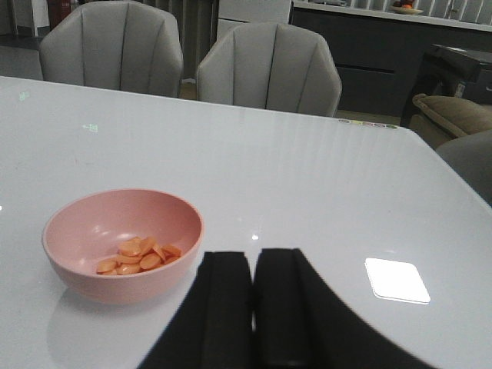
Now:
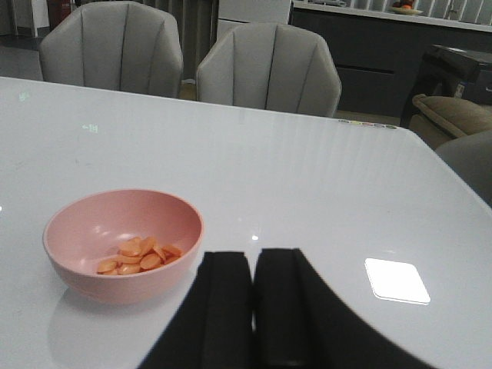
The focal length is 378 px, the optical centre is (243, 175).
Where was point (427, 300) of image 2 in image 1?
[427, 299]
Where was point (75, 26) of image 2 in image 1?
[75, 26]
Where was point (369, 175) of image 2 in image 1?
[369, 175]
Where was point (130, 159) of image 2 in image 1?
[130, 159]
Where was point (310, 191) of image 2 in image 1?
[310, 190]
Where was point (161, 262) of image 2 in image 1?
[161, 262]
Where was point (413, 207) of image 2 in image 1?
[414, 206]
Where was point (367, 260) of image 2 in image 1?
[367, 259]
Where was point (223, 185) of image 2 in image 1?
[223, 185]
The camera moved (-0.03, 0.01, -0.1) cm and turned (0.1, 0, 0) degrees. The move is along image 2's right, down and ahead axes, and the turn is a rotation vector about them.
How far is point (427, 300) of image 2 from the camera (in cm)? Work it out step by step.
Match in image 1: (427, 299)
Lens distortion: small
Corrected for the turn = (427, 299) rotated by (-0.1, 0, 0) degrees = (427, 300)
Shift in x = 427 - 427 = 0 px, too small to triangulate
Depth ~ 38.4 cm
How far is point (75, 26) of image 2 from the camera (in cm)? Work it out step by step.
Match in image 1: (75, 26)
Lens distortion: small
Corrected for the turn = (75, 26) rotated by (-0.1, 0, 0) degrees = (75, 27)
Shift in y = 27 - 26 = 1 px, too small to triangulate
Depth ~ 129.2 cm
